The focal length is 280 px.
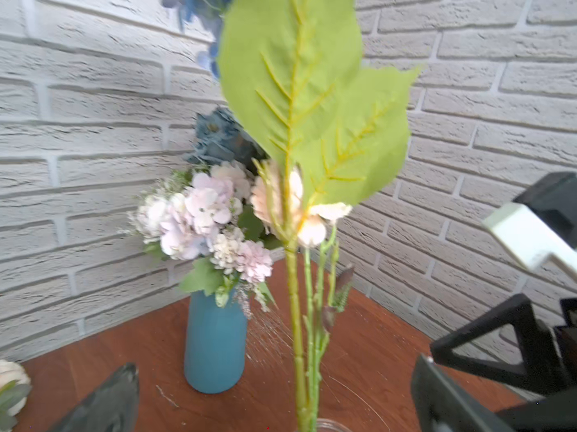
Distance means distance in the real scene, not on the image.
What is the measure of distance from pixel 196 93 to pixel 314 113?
435 mm

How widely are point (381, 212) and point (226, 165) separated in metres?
0.493

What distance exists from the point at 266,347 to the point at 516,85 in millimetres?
621

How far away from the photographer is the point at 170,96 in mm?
476

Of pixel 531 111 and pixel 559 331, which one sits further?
pixel 531 111

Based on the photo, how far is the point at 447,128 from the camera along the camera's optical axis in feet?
1.870

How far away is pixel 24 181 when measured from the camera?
1.234 ft

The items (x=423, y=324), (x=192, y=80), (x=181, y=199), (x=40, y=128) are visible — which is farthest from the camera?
(x=423, y=324)

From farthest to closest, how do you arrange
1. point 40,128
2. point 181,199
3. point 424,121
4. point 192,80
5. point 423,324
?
1. point 423,324
2. point 424,121
3. point 192,80
4. point 40,128
5. point 181,199

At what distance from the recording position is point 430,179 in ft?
2.003

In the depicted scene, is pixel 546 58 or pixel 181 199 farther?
pixel 546 58

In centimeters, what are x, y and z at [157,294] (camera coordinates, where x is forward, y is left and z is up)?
(59.0, 28.7, -16.0)

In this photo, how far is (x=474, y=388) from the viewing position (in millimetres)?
521

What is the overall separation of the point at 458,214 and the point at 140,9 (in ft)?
2.179

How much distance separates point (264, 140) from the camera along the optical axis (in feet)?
0.499

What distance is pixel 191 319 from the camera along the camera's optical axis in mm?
400

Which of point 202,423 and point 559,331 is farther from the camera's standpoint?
point 202,423

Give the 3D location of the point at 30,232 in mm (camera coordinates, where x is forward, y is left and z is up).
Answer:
(400, 392, -22)

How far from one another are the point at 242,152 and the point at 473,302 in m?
0.570

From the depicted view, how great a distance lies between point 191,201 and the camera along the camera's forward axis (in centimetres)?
26.7

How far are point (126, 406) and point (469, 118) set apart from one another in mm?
649

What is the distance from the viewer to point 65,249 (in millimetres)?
442

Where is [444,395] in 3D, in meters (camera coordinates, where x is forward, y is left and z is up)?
(0.079, -0.043, -0.047)
